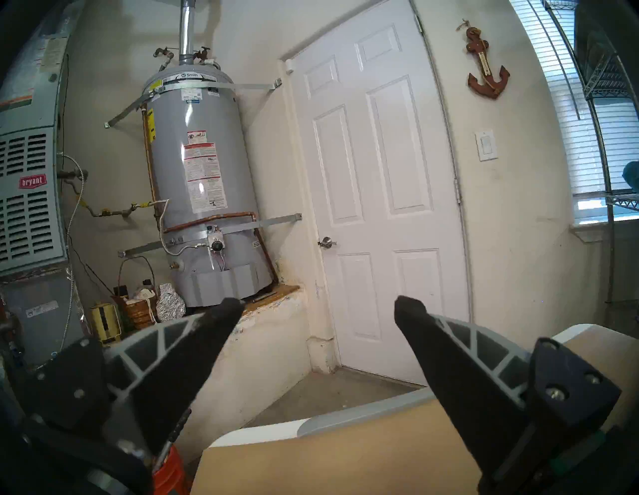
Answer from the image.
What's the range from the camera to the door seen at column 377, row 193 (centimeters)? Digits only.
122.1

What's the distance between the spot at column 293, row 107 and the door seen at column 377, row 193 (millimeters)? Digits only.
773

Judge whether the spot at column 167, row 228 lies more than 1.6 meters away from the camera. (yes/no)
no

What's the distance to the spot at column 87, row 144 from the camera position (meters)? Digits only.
1.246

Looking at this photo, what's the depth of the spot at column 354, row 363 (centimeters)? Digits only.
153.7

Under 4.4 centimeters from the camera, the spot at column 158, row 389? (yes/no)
no

